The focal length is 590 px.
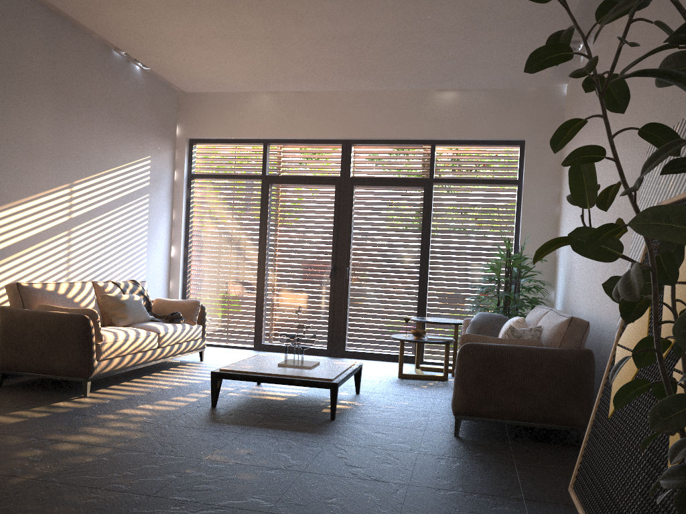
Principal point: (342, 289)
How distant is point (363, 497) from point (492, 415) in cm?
153

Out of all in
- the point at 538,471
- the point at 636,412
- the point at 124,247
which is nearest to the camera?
the point at 636,412

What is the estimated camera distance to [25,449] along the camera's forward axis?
3500mm

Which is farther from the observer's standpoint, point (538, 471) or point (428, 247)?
point (428, 247)

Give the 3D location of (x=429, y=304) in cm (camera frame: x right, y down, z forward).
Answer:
(114, 20, 778)

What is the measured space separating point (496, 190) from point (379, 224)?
1.56m

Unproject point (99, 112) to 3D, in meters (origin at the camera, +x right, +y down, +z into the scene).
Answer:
(-2.70, -1.96, 6.58)

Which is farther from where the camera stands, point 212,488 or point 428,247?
point 428,247

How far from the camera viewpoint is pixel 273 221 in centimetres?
820

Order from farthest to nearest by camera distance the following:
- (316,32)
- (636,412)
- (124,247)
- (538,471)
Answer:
(124,247) → (316,32) → (538,471) → (636,412)

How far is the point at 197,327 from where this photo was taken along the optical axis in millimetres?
6815

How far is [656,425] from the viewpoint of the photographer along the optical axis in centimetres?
134

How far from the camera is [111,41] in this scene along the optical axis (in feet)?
20.3

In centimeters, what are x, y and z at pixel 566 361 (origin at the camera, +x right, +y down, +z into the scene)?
(153, 49, 407)

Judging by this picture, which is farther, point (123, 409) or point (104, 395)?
point (104, 395)

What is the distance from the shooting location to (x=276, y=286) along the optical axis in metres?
8.21

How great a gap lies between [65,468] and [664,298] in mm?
3141

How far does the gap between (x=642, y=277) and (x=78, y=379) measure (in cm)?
464

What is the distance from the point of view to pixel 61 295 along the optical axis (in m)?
5.47

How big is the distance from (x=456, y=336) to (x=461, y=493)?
381 cm

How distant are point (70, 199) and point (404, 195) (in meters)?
4.02

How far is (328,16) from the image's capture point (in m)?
5.30

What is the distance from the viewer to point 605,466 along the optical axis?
9.19ft
